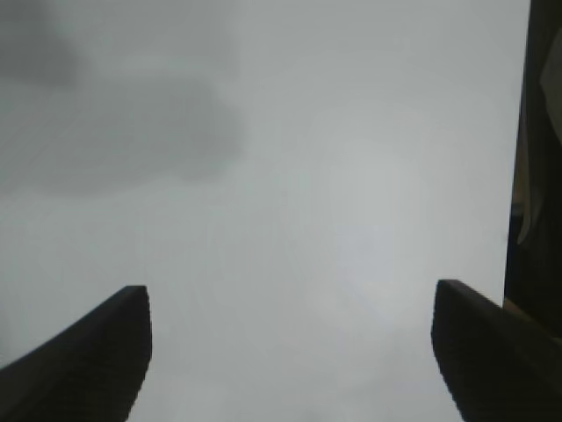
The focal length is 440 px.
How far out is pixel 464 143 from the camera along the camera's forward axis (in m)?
0.304

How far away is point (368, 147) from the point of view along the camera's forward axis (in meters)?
0.298

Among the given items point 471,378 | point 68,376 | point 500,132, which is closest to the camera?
point 68,376

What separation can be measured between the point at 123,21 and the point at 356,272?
22.5cm

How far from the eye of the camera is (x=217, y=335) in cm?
32.3

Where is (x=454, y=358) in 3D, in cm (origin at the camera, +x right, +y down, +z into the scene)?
(4.2, 3.9, 10.8)

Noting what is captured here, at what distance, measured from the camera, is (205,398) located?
0.336 meters

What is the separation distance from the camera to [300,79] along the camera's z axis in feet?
0.928

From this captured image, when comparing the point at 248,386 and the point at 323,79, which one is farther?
the point at 248,386

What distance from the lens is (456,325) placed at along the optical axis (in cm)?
10.6

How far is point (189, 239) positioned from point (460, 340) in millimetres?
225

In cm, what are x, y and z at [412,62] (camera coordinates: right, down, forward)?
(8.5, -8.6, 28.7)

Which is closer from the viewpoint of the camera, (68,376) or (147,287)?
(68,376)

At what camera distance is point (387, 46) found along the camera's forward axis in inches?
11.13

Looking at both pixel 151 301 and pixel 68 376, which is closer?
pixel 68 376

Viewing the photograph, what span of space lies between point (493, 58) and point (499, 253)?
14.0 cm

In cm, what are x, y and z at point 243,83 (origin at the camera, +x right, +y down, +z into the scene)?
(-2.4, -7.1, 28.0)

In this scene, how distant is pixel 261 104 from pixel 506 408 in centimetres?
22.9

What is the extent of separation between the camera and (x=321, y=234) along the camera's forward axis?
1.018 feet

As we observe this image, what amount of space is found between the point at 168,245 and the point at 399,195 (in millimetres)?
164

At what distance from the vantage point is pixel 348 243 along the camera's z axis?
0.314 m

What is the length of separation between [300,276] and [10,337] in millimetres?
207

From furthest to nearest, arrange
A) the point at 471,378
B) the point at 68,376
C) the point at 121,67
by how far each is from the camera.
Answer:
the point at 121,67
the point at 471,378
the point at 68,376
